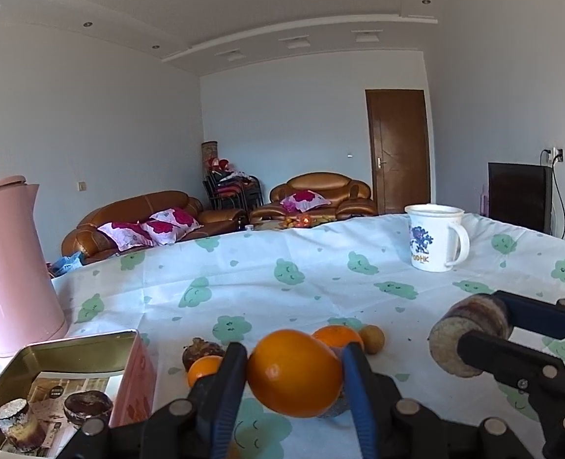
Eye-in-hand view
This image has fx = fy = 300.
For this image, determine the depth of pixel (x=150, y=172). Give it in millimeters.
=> The depth of pixel (x=150, y=172) is 3467 millimeters.
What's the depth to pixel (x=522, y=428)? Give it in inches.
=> Pixel (x=522, y=428) is at a depth of 4.7 inches.
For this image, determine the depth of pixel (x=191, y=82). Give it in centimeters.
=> From the lens, pixel (x=191, y=82) is about 433.6 centimeters away.
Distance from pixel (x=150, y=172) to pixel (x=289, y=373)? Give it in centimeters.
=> Going straight from pixel (x=289, y=373) to pixel (x=150, y=172) covers 383.2 centimeters.
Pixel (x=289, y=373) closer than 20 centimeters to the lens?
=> Yes.
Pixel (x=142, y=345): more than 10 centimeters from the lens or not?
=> Yes.
